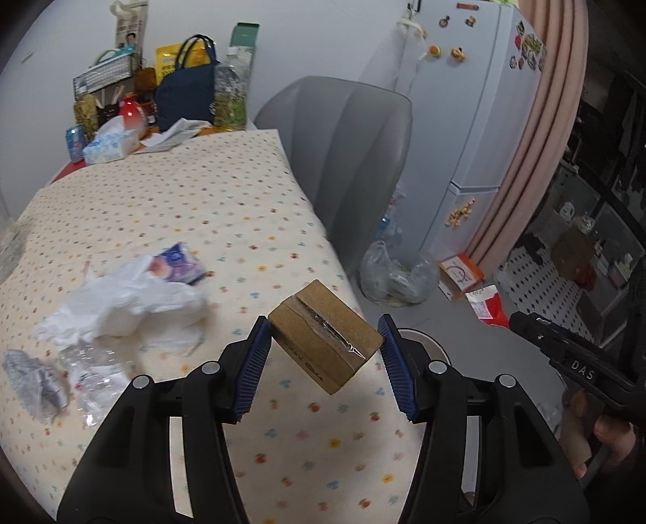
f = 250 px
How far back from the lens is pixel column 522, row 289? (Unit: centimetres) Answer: Around 136 cm.
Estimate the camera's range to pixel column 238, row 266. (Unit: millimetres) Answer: Around 244 mm.
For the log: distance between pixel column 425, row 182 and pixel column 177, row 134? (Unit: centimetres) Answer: Around 99 cm.
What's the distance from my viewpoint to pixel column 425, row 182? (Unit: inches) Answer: Around 40 in.
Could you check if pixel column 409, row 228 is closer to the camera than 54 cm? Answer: No.
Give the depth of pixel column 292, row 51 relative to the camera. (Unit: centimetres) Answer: Around 73 cm.
